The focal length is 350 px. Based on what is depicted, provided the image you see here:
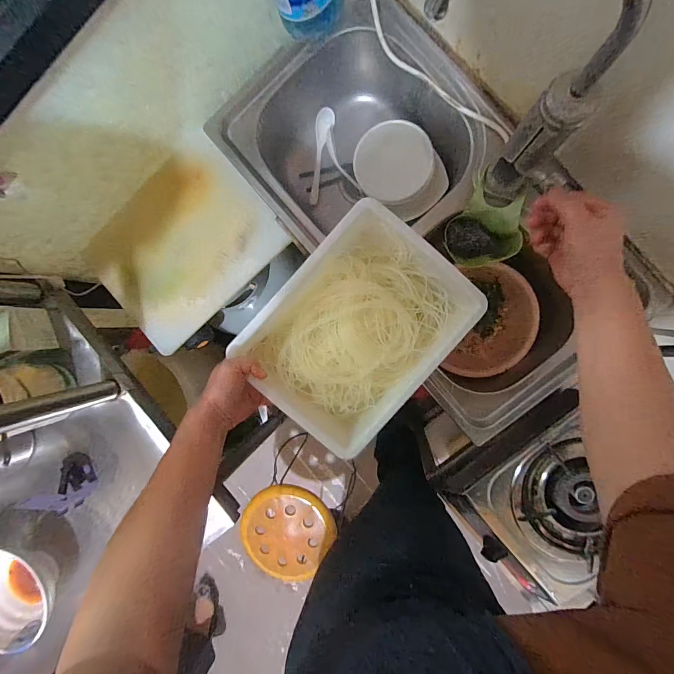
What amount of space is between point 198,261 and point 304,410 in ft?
1.470

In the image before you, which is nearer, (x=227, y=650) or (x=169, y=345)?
(x=169, y=345)

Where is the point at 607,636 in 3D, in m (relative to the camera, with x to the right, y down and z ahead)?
(0.183, 0.203, 0.239)

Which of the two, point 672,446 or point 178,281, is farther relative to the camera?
point 178,281

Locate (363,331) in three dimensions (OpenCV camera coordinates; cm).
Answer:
(3.8, -0.8, 51.2)

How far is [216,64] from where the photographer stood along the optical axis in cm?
64.4

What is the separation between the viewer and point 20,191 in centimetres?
56.5

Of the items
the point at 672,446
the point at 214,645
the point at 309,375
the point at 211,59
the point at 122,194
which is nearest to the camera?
the point at 672,446

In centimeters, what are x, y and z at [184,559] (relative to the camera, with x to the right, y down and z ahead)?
(-15.6, 22.7, 36.0)

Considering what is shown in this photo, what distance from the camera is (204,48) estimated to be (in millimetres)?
616

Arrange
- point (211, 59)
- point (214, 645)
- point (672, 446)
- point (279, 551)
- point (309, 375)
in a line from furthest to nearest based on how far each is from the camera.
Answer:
point (214, 645)
point (279, 551)
point (211, 59)
point (309, 375)
point (672, 446)

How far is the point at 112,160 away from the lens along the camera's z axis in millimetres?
645

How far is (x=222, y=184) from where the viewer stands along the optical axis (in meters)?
0.732

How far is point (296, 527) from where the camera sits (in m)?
1.031

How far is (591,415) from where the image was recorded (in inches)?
15.46

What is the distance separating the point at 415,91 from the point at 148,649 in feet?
2.913

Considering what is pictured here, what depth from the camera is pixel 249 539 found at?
1050 mm

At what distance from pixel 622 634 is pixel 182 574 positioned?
366mm

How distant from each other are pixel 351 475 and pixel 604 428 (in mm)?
1188

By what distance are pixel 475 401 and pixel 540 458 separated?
0.221 metres

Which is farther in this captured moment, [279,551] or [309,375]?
[279,551]

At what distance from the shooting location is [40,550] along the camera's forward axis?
0.702 meters

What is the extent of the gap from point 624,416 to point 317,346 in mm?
368
